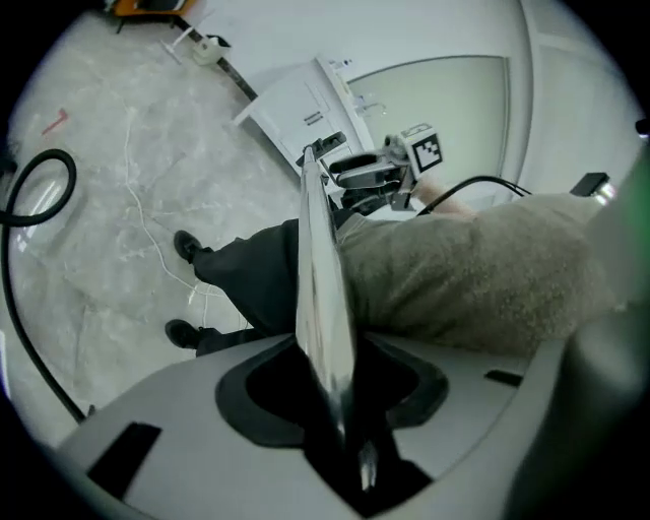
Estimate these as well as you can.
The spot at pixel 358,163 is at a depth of 25.9 centimetres.
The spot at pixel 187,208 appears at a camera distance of 58.6 centimetres.
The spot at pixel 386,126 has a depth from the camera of 121.9 centimetres.
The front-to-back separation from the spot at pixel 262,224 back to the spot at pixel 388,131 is 24.6 centimetres.
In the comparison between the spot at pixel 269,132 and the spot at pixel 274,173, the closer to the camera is the spot at pixel 269,132.
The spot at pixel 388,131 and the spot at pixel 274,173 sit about 124.5 centimetres from each other.
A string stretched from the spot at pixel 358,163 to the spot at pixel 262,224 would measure 91.2 centimetres.
